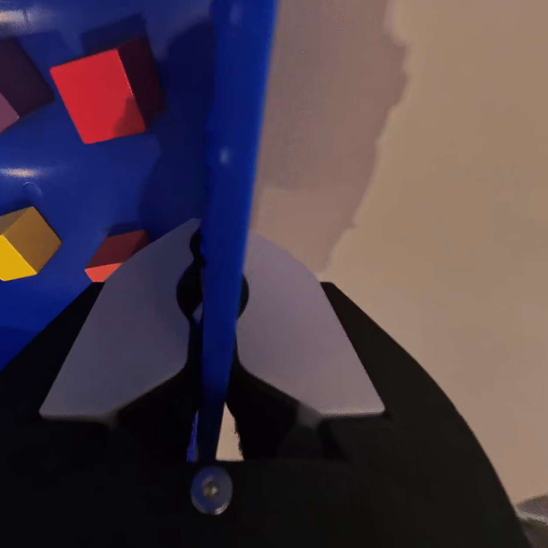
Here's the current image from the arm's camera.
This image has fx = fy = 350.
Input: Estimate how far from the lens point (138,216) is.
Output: 15.9 cm
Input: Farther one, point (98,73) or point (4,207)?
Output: point (4,207)
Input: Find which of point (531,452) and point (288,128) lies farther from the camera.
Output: point (531,452)
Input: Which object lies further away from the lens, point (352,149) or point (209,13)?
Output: point (352,149)
